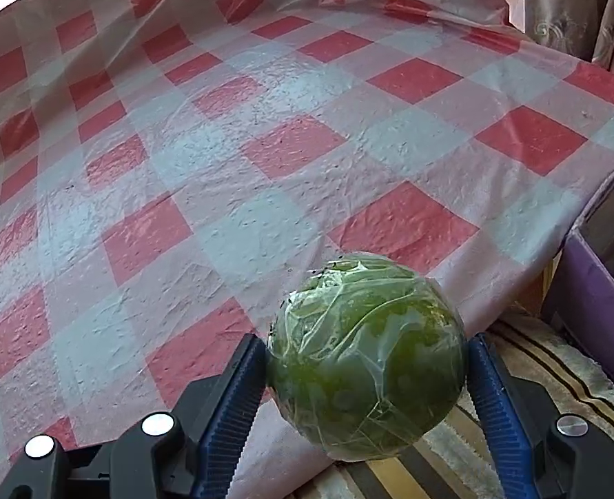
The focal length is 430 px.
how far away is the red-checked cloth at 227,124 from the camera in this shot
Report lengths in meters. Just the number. 0.316
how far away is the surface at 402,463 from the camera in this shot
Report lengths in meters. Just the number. 0.141
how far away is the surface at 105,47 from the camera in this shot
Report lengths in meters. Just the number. 0.469
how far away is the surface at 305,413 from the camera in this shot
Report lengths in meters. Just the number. 0.100
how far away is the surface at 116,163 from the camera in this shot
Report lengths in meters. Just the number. 0.326
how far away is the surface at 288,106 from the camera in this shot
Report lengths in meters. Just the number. 0.312
